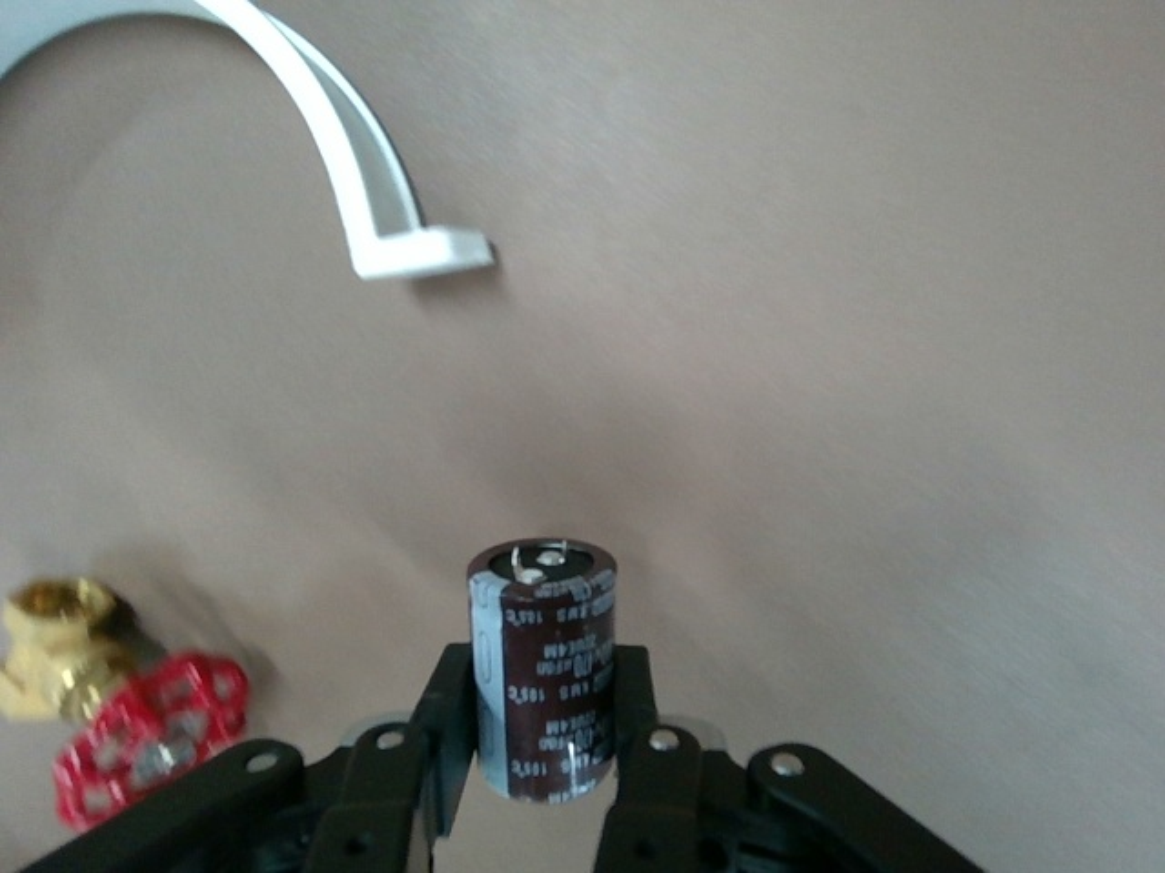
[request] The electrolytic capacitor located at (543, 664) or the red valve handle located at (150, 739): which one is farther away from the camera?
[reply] The red valve handle.
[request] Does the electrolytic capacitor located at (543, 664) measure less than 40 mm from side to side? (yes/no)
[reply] Yes
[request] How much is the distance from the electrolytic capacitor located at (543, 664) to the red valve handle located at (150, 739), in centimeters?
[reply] Around 12.2 cm.
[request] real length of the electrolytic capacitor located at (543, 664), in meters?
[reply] About 0.052 m, I think.
